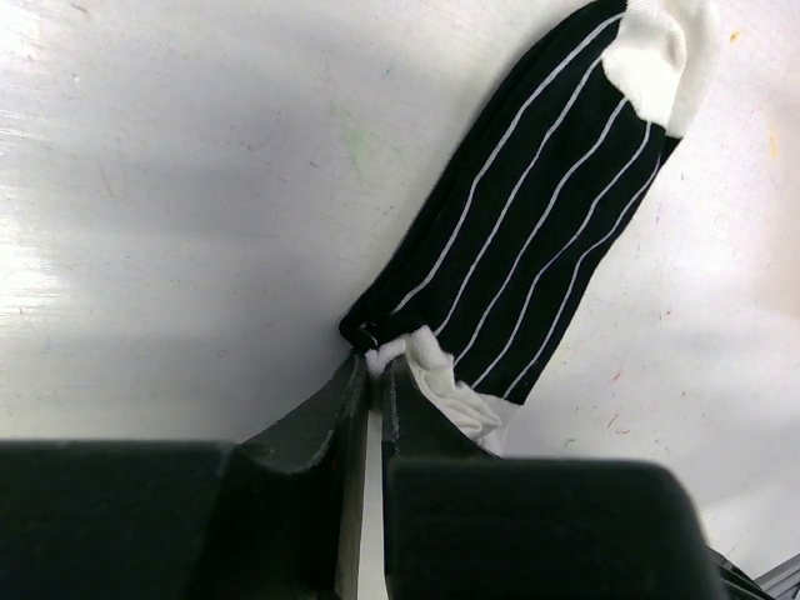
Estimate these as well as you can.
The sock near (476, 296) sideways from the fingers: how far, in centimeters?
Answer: 3.2 cm right.
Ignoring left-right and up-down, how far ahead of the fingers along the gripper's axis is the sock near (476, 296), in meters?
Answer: Looks like 0.028 m.
